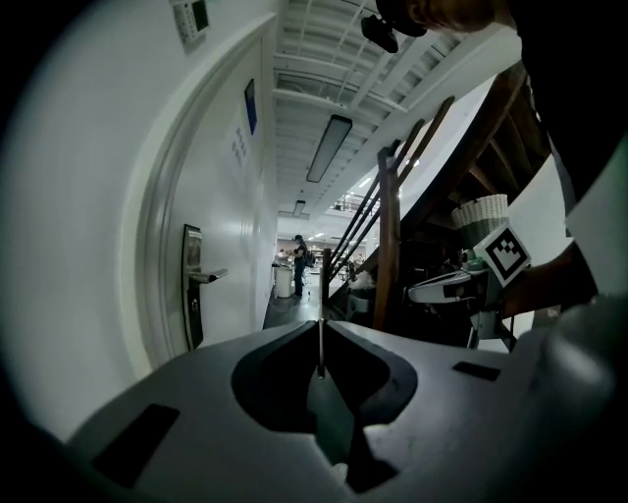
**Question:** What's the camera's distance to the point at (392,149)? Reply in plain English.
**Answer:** Estimated at 4.5 ft.

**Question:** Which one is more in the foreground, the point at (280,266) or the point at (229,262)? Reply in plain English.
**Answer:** The point at (229,262) is closer to the camera.

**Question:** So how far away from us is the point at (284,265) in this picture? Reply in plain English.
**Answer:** I'd say 12.3 ft.

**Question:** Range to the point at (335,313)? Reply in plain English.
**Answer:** Depth: 9.0 ft.

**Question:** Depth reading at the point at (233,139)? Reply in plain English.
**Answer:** It's roughly 1.5 ft from the lens.

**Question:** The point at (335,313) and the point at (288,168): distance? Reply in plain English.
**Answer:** ~9.5 ft

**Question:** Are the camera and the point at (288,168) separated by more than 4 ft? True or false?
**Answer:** True

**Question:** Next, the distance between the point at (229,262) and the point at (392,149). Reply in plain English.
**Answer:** I'd say 6.2 ft.

